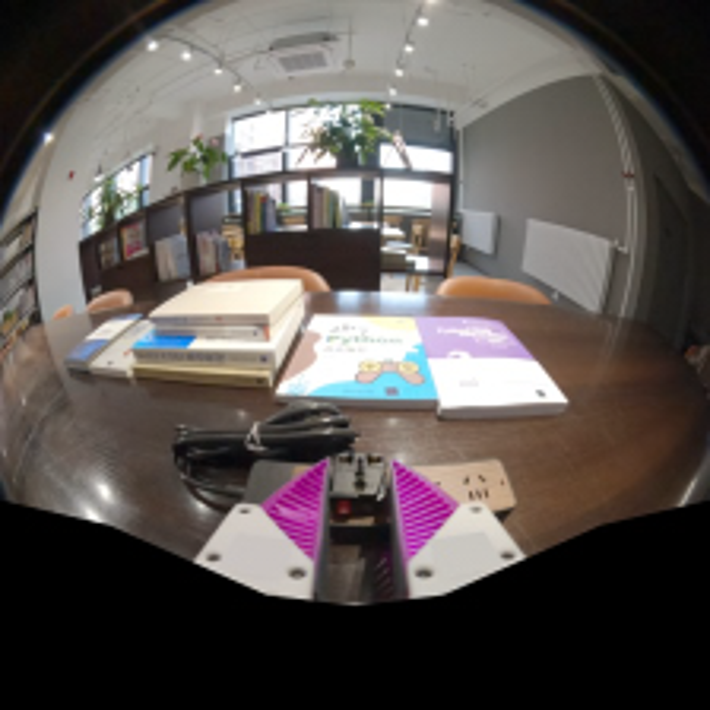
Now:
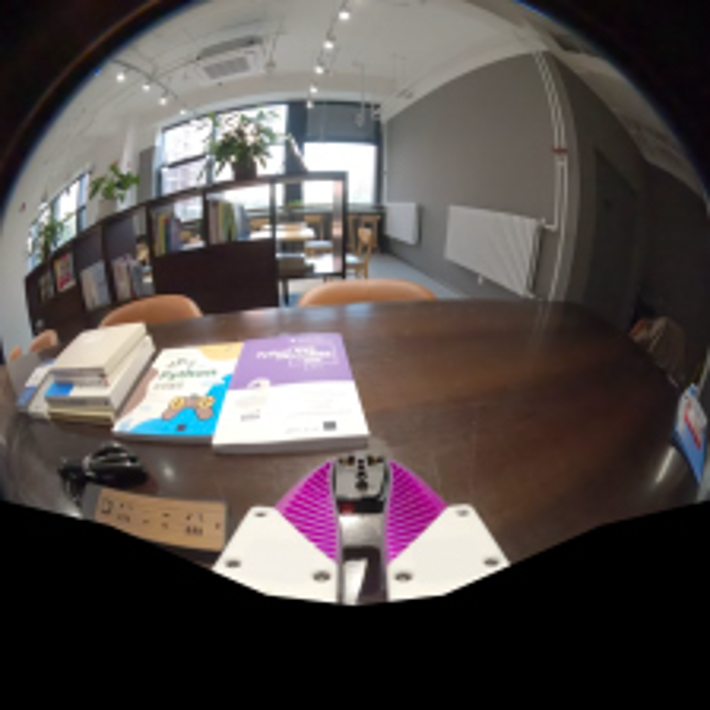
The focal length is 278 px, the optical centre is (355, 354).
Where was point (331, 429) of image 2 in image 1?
[543, 397]
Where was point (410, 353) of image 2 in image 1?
[558, 346]
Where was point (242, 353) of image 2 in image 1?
[419, 327]
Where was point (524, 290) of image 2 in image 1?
[597, 307]
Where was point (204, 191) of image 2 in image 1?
[309, 175]
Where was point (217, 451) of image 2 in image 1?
[441, 416]
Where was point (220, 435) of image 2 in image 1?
[446, 399]
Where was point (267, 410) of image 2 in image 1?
[482, 378]
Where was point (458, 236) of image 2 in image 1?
[535, 249]
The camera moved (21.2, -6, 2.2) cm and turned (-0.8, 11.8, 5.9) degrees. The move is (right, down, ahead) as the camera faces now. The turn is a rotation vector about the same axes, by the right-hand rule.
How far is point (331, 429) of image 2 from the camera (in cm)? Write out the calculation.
Match in image 1: (543, 397)
Lens distortion: too large to triangulate
Depth: about 32.5 cm
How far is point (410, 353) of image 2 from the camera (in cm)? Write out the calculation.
Match in image 1: (558, 346)
Lens distortion: too large to triangulate
Depth: about 51.7 cm
